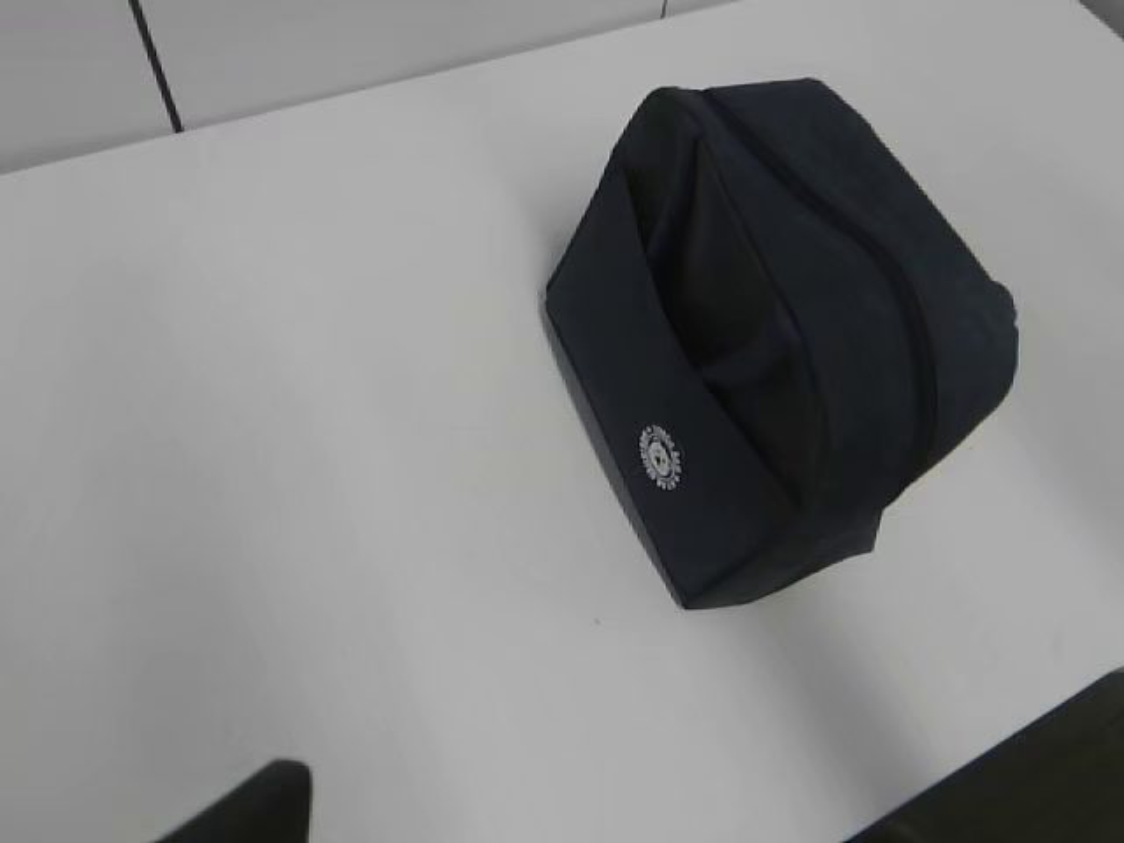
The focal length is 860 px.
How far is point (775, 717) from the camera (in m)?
0.418
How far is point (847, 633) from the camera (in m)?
0.438
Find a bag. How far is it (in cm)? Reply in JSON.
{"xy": [789, 334], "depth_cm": 33.1}
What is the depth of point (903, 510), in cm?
47.0
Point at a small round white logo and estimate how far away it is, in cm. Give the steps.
Position in the image: (662, 453)
Opposite edges: (645, 427), (675, 487)
Size in the image = sqrt((675 - 645)^2 + (487 - 427)^2) = 67 px
Actual size ≈ 3.3 cm
Distance = focal length * actual size / size in the image = 860 * 3.3 / 67 = 42.4 cm
